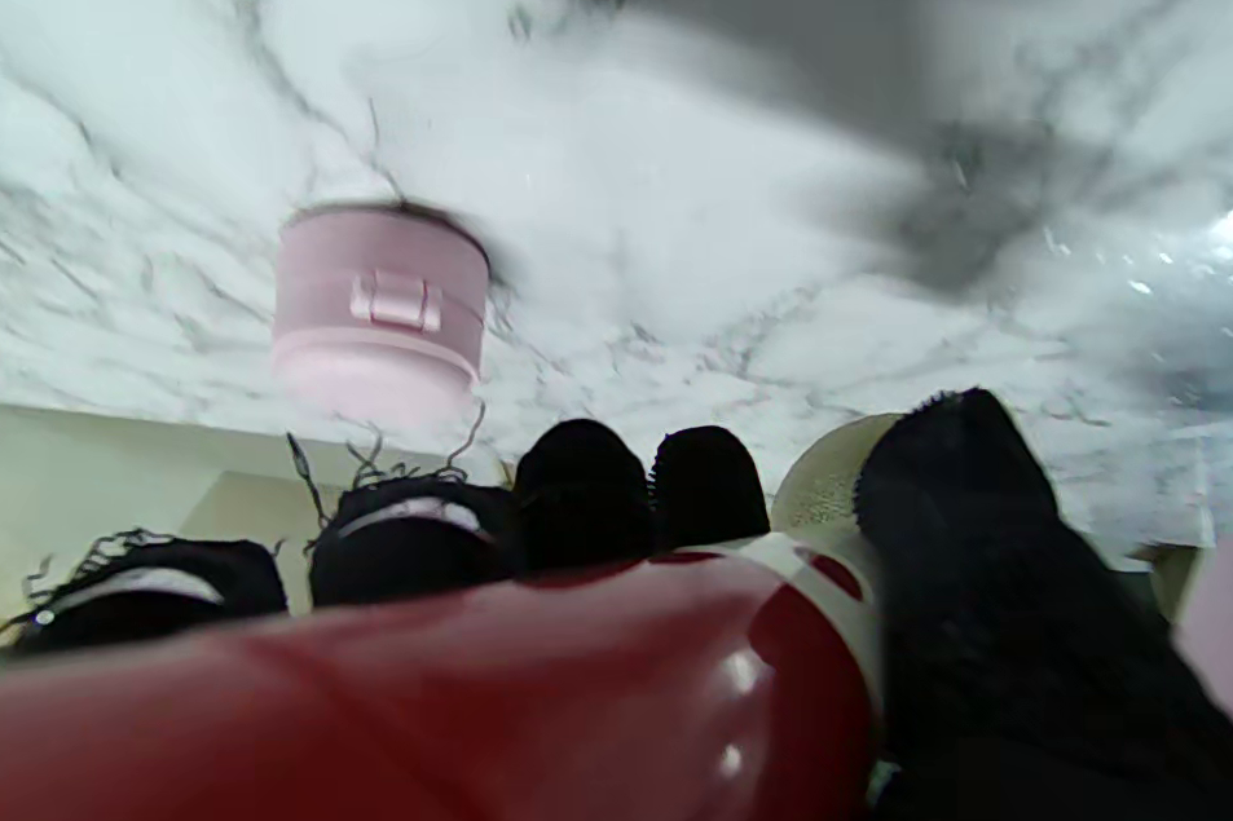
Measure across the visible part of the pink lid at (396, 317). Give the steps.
Physical size ≈ 5.8 cm
Opposite edges: (277, 306), (482, 325)
Size in the image = sqrt((482 - 277)^2 + (325 - 306)^2) = 206 px
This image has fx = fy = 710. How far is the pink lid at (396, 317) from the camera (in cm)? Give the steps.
Distance from the camera = focal length * physical size / size in the image = 710 * 5.8 / 206 = 20.0 cm
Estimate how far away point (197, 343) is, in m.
0.32
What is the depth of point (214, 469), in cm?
56.7
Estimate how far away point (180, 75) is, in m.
0.15
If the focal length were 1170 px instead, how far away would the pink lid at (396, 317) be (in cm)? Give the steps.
Distance from the camera = focal length * physical size / size in the image = 1170 * 5.8 / 206 = 32.9 cm
